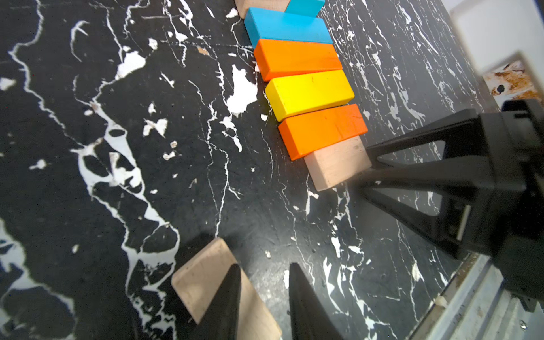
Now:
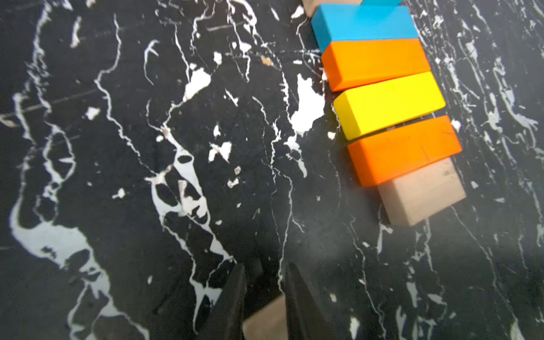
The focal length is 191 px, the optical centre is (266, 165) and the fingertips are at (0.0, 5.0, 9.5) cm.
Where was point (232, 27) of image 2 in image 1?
[168, 18]
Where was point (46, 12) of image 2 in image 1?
out of view
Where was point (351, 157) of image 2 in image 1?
[281, 135]
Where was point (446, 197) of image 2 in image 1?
[357, 165]
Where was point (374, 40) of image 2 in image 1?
[297, 41]
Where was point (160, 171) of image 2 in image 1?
[89, 143]
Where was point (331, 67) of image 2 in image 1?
[261, 60]
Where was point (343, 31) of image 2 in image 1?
[270, 31]
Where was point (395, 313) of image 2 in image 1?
[323, 263]
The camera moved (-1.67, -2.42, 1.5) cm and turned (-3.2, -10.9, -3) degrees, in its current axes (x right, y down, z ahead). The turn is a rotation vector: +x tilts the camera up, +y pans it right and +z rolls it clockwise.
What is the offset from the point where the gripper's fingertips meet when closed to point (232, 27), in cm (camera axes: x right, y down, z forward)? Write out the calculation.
Match in image 1: (168, 18)
Lens distortion: small, but non-square pixels can throw off triangulation
Depth: about 13.1 cm
Right of the camera: about -2.3 cm
Down from the camera: about -8.9 cm
Offset = (right, down, depth) - fingertips = (-2.3, -8.9, 13.1) - (0.0, 5.0, 9.5) = (-2.3, -13.9, 3.6) cm
Would the fingertips close on that exact spot? no
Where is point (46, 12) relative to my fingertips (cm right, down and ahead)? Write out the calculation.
Match in image 1: out of view, so can't triangulate
Depth: about 10.2 cm
Right of the camera: about -11.8 cm
Down from the camera: about -7.7 cm
Offset = (right, down, depth) - fingertips = (-11.8, -7.7, 10.2) - (0.0, 5.0, 9.5) = (-11.8, -12.7, 0.7) cm
Would the fingertips close on that exact spot? no
